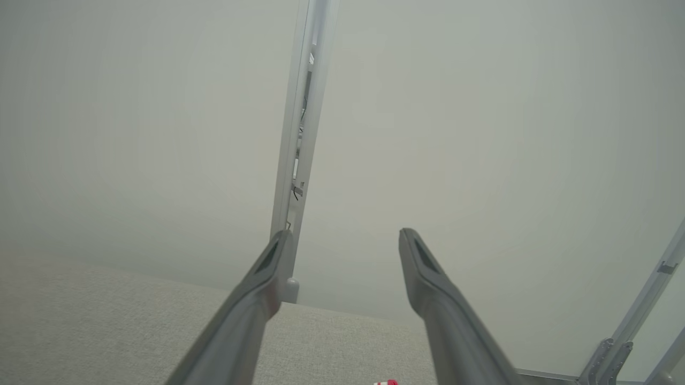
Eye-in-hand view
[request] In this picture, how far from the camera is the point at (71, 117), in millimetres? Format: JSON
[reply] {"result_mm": 579}
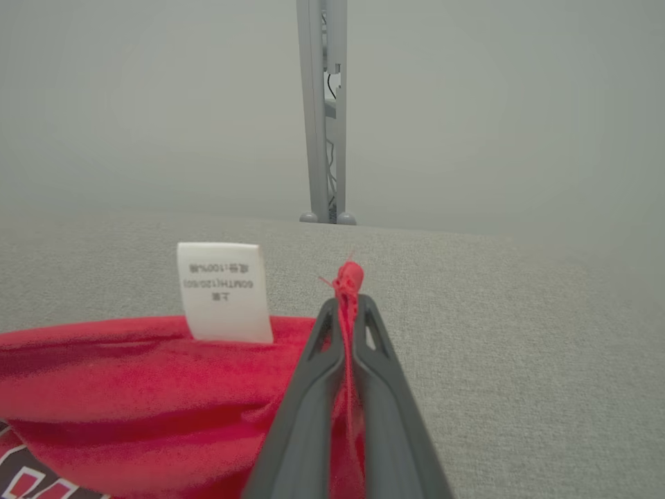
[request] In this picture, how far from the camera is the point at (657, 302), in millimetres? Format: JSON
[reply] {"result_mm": 285}
